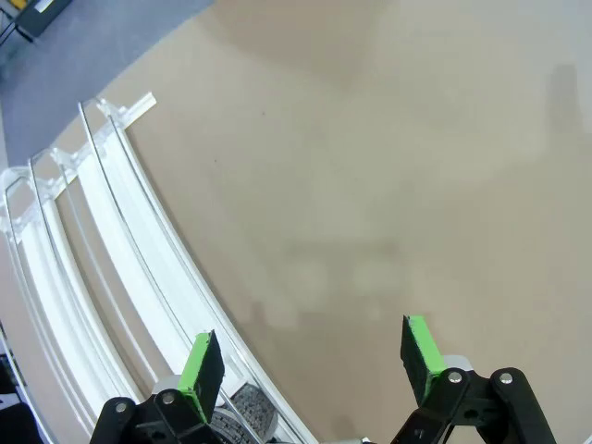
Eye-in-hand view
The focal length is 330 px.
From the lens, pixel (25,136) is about 1016 mm away.
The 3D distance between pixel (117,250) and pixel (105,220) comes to 32 mm.
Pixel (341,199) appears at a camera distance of 248 mm.
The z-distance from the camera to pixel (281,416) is 227 mm.
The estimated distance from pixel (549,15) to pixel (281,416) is 491 mm.
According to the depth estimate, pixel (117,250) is 265 mm from the camera.
